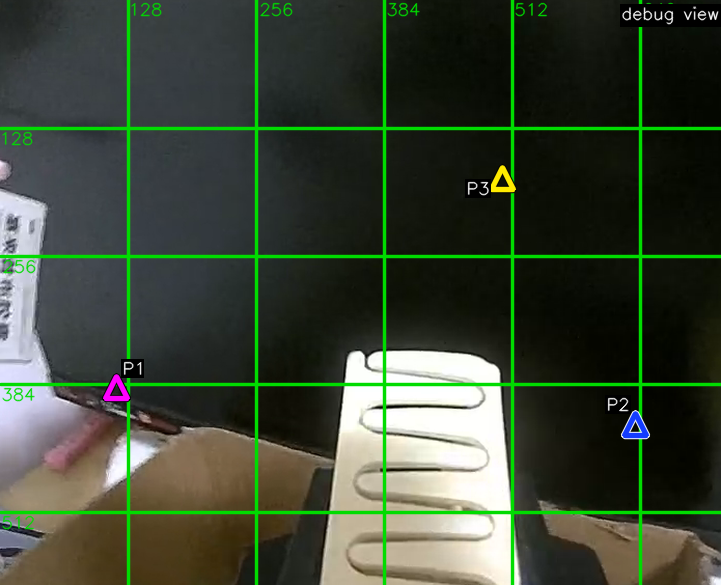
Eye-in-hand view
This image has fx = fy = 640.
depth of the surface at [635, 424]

200 mm.

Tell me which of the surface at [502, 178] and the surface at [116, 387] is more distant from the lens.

The surface at [116, 387].

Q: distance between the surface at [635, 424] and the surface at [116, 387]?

267 mm.

